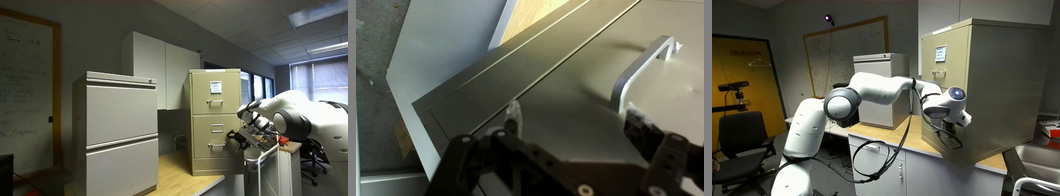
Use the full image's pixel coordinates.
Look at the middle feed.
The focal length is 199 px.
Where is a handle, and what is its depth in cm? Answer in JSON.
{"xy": [641, 63], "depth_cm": 16.8}
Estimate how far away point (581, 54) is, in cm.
25.3
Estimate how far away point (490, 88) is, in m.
0.25
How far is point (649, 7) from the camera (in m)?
0.29
